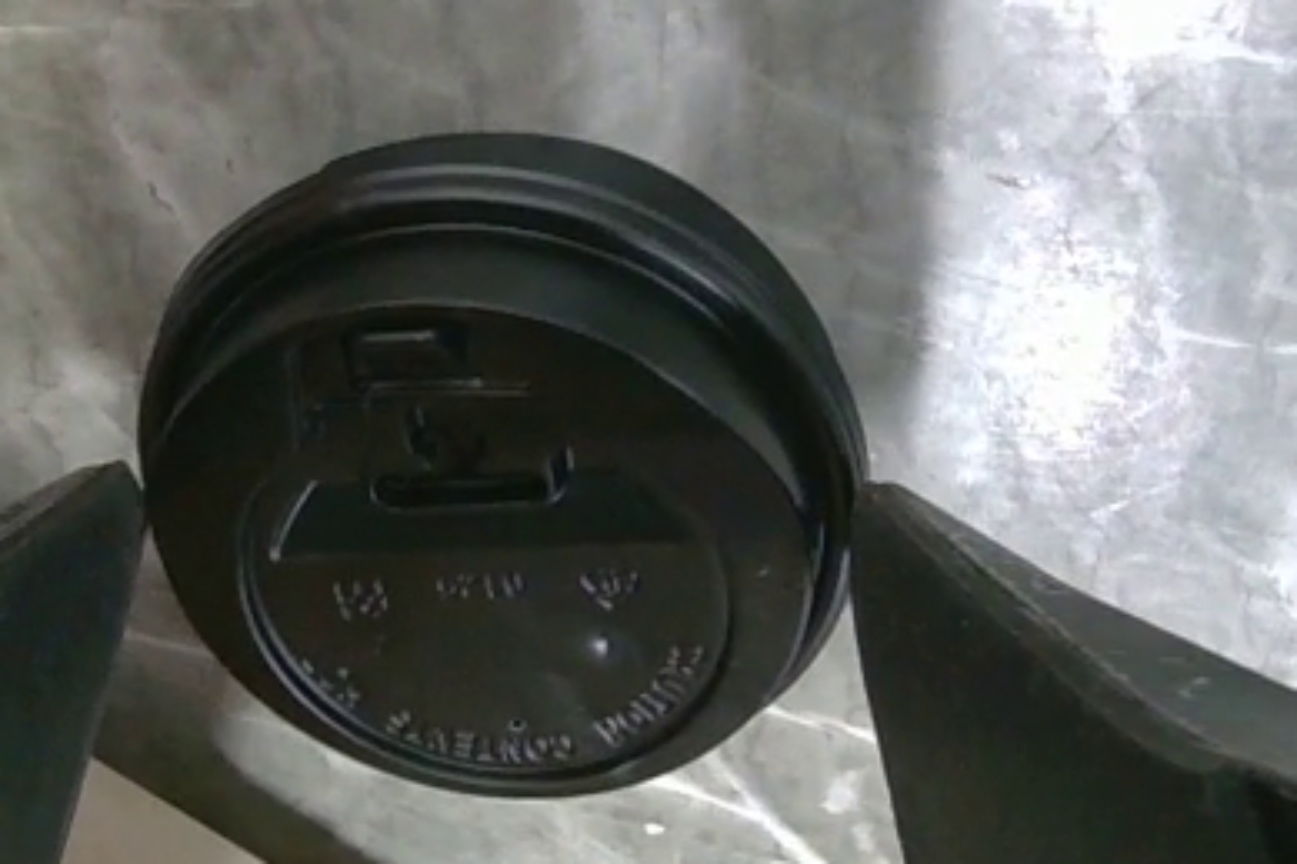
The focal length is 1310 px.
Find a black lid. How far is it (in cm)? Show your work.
Location: (505, 445)
Endpoints: (145, 465), (861, 465)
Size in the image = 861 - 145 = 716 px
Real size ~ 7.9 cm
Depth = focal length * real size / size in the image = 1310 * 7.9 / 716 = 14.5 cm
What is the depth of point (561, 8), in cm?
14.0
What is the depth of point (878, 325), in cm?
15.4
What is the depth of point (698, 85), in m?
0.143
